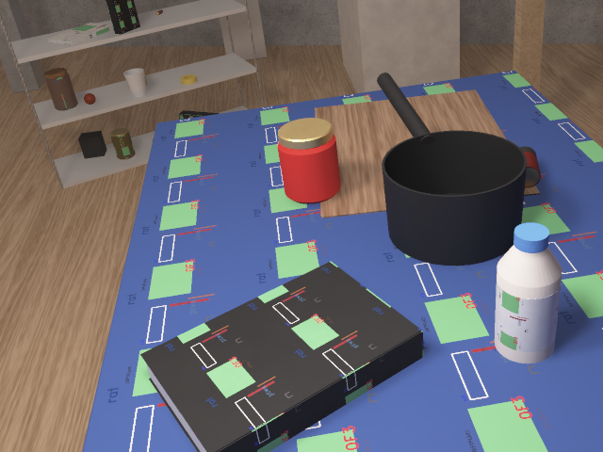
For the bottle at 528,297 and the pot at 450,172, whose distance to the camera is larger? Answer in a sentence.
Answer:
Of the bottle at 528,297 and the pot at 450,172, the one sitting further away is the pot.
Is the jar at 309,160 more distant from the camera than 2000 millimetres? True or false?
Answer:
false
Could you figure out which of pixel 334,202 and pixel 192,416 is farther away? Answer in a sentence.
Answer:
Between pixel 334,202 and pixel 192,416, the one lying at greater depth is pixel 334,202.
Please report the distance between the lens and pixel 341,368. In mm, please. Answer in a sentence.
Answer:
Pixel 341,368 appears at a camera distance of 611 millimetres.
